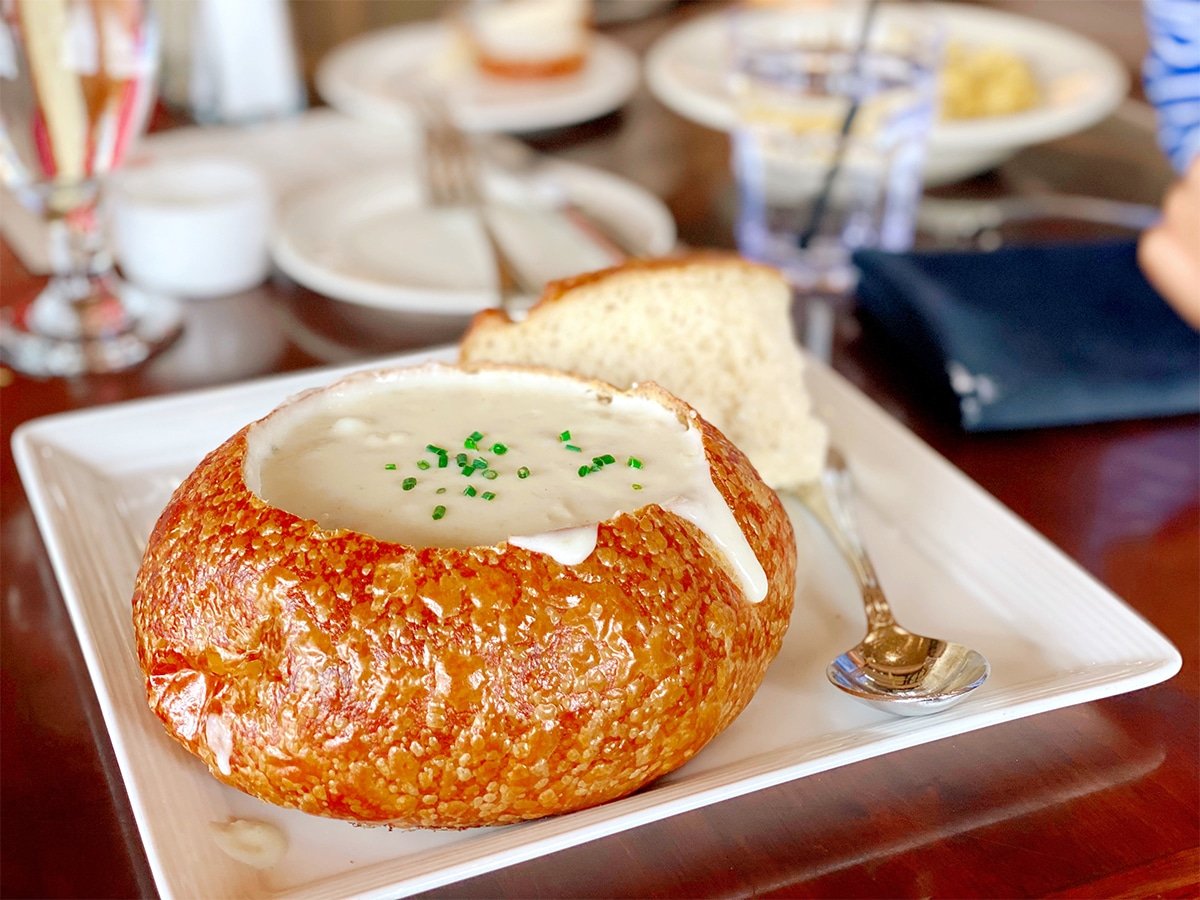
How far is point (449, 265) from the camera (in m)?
0.521
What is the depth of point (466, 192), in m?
0.546
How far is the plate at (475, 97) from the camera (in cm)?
67.7
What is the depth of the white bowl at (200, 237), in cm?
48.7
